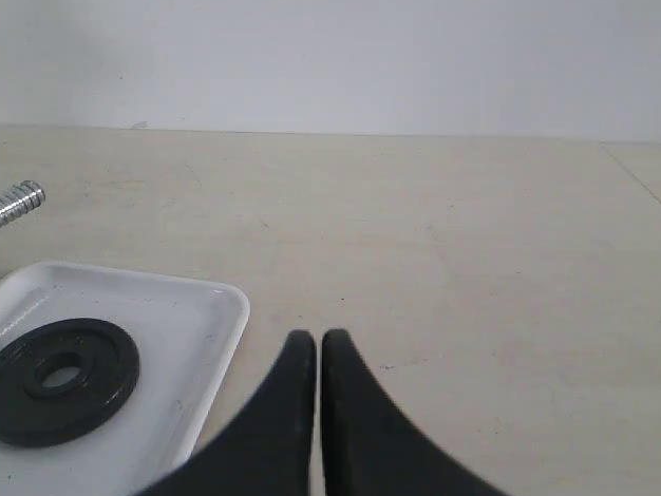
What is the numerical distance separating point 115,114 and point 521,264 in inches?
20.48

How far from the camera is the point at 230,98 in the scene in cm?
64.7

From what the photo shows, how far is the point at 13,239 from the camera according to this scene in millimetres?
456

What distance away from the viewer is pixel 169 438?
0.974ft

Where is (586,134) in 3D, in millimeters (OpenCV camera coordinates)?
(329, -146, 671)

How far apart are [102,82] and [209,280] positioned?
0.37m

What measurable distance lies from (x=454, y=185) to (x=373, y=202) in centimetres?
10.0

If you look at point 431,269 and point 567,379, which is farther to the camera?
point 431,269

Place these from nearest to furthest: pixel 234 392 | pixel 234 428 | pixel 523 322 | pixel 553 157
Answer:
1. pixel 234 428
2. pixel 234 392
3. pixel 523 322
4. pixel 553 157

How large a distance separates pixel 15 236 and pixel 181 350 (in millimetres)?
220

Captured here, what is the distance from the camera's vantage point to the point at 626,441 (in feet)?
1.00

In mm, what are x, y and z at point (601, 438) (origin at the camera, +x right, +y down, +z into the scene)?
(155, 109, 307)

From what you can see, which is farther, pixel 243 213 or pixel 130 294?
pixel 243 213

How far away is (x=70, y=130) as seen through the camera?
66.0 centimetres

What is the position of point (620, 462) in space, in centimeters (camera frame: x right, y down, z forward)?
(15.8, 11.7, 29.4)

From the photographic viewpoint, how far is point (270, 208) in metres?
0.51

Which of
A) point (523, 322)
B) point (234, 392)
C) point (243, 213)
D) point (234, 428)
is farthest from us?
point (243, 213)

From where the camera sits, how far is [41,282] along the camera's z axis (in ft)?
1.33

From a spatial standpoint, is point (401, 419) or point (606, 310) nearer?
point (401, 419)

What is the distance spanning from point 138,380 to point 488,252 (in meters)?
0.30

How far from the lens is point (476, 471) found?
0.943 ft

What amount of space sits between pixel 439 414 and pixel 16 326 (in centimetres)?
29.0

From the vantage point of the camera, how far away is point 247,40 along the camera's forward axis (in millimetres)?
604
